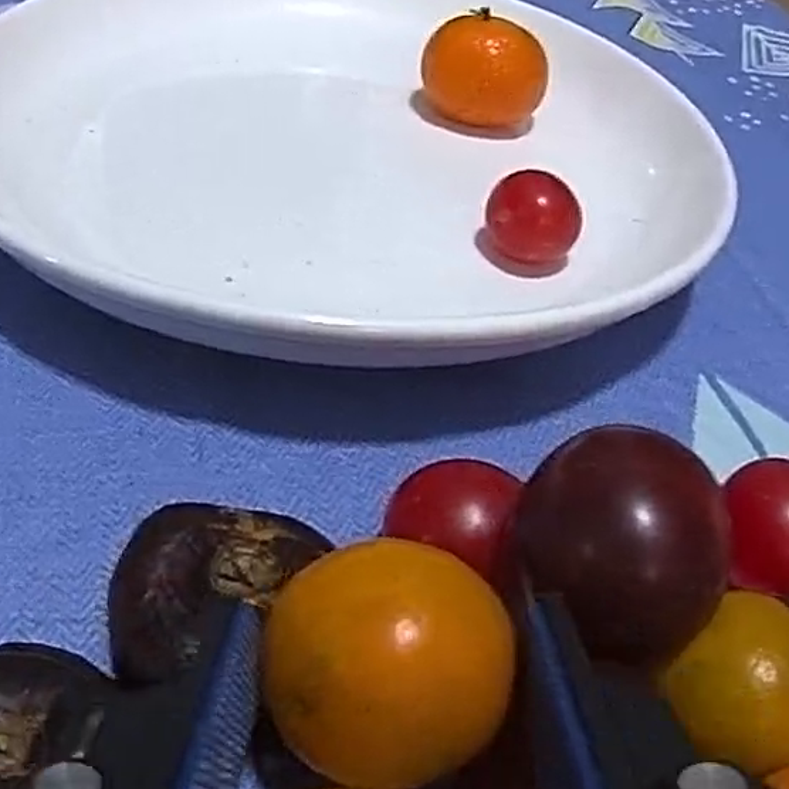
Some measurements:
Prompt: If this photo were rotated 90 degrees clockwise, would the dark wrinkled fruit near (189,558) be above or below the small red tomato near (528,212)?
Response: above

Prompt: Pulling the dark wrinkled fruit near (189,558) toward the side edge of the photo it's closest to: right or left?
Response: left

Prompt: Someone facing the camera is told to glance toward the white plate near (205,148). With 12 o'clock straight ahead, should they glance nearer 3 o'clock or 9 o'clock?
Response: 3 o'clock

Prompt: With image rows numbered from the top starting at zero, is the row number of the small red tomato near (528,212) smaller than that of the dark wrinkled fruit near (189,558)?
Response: yes

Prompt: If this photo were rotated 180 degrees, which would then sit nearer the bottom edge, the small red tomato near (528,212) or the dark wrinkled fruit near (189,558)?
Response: the small red tomato

